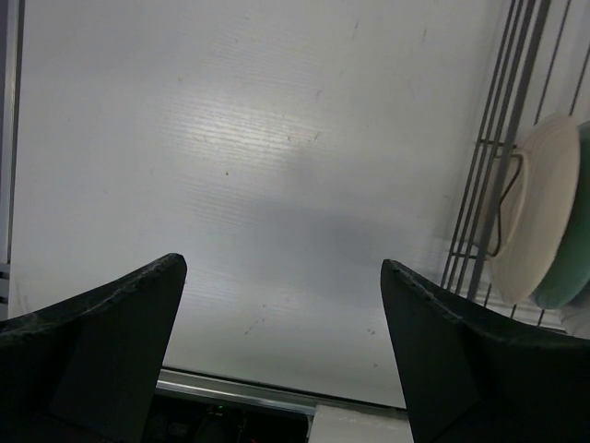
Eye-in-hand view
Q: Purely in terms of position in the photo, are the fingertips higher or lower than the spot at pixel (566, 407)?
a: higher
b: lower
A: a
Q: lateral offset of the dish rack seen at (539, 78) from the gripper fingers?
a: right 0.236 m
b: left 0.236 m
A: a
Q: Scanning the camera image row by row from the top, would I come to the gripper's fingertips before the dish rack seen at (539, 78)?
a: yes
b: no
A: b
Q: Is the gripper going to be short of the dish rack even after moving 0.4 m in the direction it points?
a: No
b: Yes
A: a
